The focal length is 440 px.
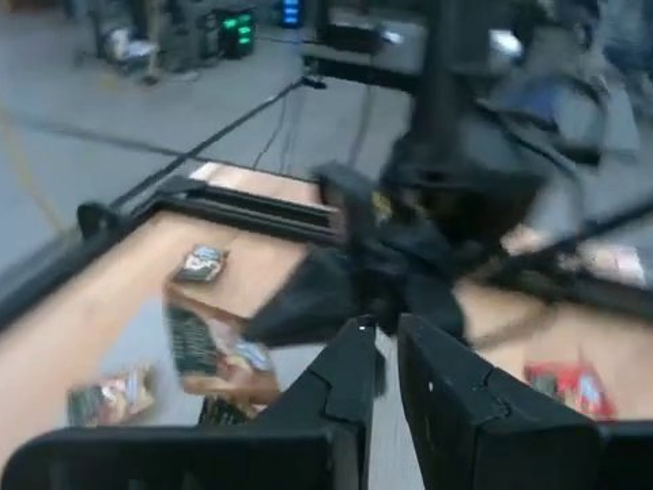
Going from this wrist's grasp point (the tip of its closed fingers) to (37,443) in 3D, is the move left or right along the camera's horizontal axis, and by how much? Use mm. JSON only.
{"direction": "left", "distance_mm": 37}

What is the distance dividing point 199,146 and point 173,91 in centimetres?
125.6

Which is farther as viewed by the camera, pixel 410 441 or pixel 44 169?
pixel 44 169

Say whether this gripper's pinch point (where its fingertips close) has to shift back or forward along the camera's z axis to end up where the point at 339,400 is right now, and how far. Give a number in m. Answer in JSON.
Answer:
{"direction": "back", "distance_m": 0.046}

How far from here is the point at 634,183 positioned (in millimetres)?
2709

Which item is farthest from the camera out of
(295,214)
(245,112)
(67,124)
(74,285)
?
(245,112)

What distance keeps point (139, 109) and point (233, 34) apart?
1.865 meters

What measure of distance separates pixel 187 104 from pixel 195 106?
8.5 cm

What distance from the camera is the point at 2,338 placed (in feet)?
1.519

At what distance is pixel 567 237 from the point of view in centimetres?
51.3

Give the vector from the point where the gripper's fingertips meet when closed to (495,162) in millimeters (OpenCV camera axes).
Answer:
(92, -71, 161)

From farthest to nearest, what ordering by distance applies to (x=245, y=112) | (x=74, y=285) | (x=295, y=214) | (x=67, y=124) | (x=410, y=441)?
(x=245, y=112) → (x=67, y=124) → (x=295, y=214) → (x=74, y=285) → (x=410, y=441)

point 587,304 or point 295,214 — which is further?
point 295,214

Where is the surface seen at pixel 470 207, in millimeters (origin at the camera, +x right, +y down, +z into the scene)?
(96, -25, 292)

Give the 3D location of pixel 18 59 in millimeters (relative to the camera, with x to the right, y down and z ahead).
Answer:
(-3114, -1879, 4526)

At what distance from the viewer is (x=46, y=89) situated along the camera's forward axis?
12.657 ft

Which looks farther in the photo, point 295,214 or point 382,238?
point 295,214

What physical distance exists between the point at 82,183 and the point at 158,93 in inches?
67.99

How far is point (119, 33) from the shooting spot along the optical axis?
425.3cm

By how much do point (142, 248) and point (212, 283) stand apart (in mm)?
128

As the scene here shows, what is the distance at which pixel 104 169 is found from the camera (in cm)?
269.1

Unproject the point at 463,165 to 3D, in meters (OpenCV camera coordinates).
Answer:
(0.088, -0.051, 0.279)

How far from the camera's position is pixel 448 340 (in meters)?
0.086

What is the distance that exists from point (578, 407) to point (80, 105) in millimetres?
4053

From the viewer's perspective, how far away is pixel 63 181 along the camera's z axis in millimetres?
2537

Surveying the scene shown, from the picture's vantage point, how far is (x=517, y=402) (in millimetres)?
61

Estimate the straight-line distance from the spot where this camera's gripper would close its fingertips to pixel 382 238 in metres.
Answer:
0.186
